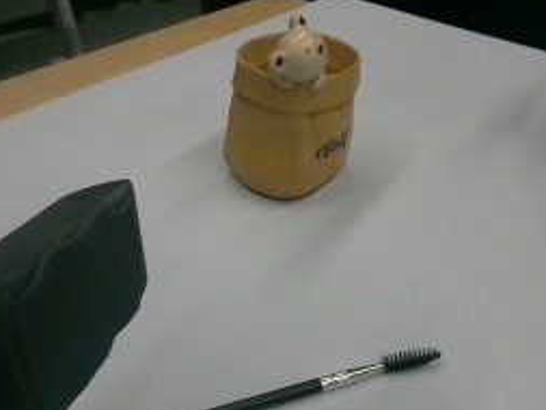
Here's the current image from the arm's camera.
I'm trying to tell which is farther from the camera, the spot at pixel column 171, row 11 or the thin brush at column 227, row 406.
The more distant is the spot at pixel column 171, row 11.
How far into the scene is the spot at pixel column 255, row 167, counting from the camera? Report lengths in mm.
Estimated at 285 mm.
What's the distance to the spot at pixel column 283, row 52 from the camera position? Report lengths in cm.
Somewhere near 23.3 cm.
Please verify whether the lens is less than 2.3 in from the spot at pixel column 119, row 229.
No
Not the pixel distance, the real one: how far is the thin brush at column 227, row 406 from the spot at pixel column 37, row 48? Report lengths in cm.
Straight line: 210.9 cm.
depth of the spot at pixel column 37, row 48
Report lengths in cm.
196.9 cm from the camera.
